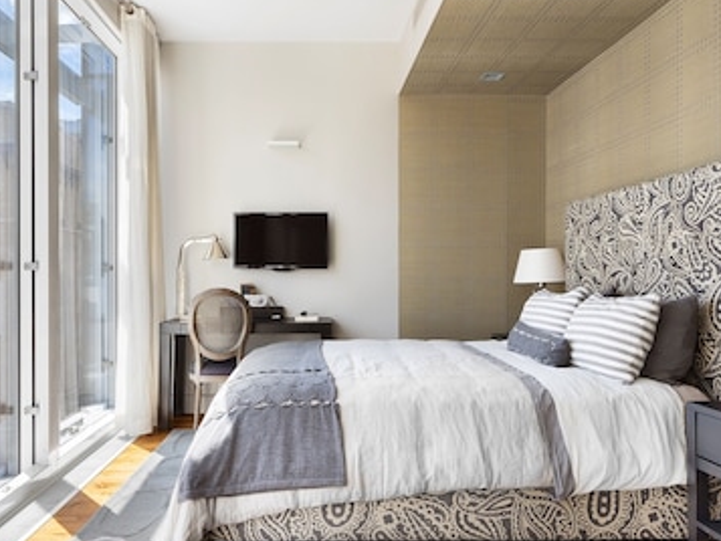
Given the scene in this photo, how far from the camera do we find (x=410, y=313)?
4.62m

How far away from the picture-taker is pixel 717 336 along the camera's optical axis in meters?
2.42

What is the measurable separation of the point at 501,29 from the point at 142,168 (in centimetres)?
247

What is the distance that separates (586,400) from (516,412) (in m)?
0.27

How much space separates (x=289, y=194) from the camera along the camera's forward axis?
4.63 meters

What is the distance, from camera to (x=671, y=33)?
9.93 feet

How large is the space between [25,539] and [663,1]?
12.5 feet

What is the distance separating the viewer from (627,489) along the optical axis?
7.04 feet

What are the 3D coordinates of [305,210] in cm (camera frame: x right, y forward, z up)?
(-44, 465, 47)

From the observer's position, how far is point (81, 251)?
364 centimetres

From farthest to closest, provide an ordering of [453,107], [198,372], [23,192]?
[453,107]
[198,372]
[23,192]

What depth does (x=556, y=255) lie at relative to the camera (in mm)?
3919

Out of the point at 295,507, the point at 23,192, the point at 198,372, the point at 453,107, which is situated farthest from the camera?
the point at 453,107

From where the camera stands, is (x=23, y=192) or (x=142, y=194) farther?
(x=142, y=194)

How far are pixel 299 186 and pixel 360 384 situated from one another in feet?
8.73

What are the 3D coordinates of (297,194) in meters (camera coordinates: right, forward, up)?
(-0.50, 4.64, 0.59)

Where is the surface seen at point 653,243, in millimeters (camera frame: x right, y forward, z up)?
(1385, 2913, 128)

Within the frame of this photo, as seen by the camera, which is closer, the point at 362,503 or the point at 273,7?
the point at 362,503

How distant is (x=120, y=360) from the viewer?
12.9 feet

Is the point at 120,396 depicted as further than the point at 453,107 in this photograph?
No

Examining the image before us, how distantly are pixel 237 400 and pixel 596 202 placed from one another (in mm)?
2481

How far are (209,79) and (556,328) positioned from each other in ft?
10.6

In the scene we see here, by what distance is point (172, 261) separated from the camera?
4536 millimetres
